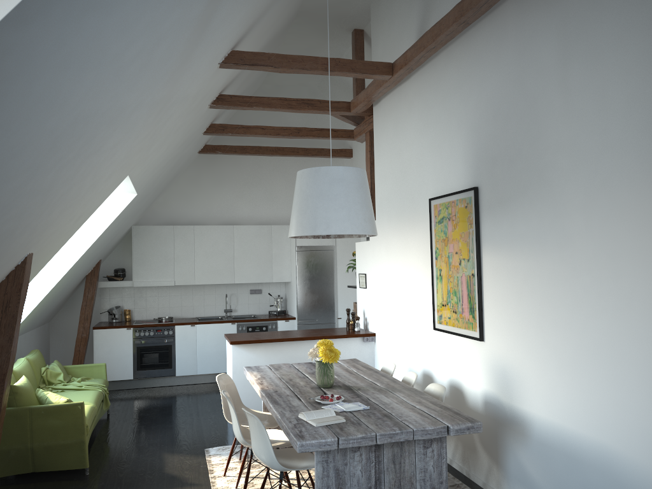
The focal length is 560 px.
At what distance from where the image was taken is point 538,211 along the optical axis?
3641 mm

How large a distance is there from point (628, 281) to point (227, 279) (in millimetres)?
6588

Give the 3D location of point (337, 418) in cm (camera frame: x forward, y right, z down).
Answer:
(341, 7, 105)

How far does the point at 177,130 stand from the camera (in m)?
5.68

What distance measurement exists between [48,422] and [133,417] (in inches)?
75.3

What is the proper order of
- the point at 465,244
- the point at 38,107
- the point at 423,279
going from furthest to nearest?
1. the point at 423,279
2. the point at 465,244
3. the point at 38,107

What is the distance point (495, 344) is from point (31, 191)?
3.20 m

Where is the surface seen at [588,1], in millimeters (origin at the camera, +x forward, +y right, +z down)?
(3187, 1479, -1371)

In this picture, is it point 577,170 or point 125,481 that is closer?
point 577,170

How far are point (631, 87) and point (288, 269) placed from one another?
21.6 feet

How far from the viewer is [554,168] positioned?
11.4 ft

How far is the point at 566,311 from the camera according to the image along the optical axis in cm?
339

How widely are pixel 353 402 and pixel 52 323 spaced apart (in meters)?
6.28

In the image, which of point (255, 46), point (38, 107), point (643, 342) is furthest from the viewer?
point (255, 46)

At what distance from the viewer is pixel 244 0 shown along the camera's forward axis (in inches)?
158

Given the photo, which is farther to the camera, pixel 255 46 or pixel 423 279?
pixel 255 46

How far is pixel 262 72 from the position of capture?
27.3 ft

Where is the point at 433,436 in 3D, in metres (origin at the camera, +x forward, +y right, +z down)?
(3.28, 0.63, 1.12)

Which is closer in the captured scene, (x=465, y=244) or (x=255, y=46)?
(x=465, y=244)

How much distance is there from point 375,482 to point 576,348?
4.68ft

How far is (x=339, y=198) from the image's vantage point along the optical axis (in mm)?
4107

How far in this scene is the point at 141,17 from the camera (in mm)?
2547

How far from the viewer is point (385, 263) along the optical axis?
625 centimetres
